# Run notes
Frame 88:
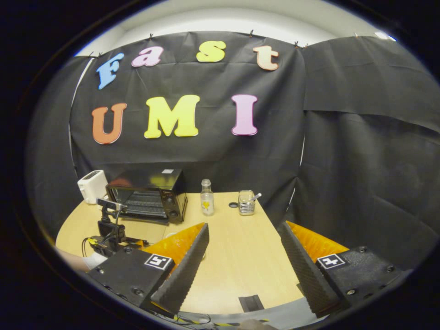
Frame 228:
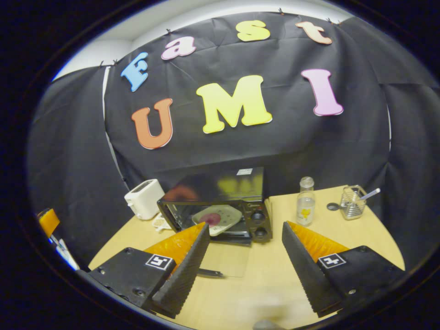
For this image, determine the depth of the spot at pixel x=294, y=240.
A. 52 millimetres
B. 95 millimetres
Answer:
B.
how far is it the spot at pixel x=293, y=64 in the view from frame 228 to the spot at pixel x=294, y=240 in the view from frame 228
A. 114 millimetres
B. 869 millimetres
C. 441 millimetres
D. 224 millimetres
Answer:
B.
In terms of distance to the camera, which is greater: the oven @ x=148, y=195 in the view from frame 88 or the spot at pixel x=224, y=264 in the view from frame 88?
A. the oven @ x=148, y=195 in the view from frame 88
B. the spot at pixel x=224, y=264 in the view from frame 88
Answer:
A.
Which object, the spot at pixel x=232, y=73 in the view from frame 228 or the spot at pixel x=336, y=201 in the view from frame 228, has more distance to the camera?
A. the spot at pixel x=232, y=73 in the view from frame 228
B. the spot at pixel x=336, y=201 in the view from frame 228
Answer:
A.
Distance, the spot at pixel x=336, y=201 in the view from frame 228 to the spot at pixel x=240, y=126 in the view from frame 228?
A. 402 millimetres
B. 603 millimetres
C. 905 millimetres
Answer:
B.
